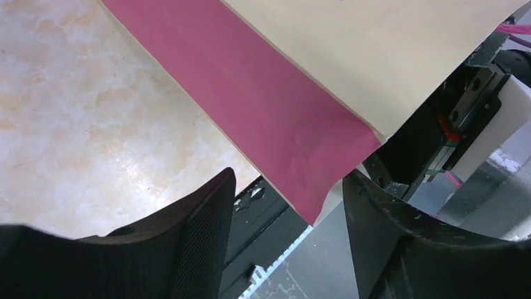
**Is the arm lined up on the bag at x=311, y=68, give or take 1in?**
no

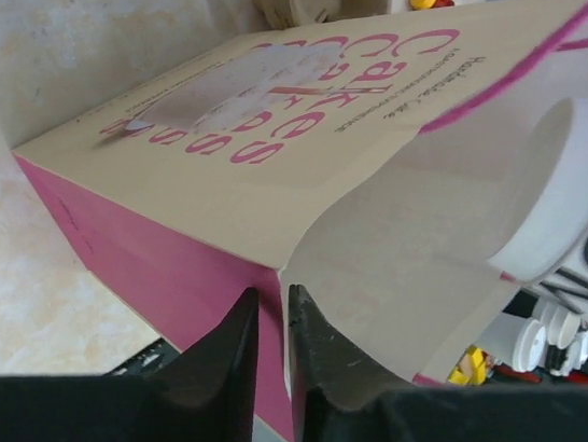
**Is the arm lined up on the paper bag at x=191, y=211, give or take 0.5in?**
no

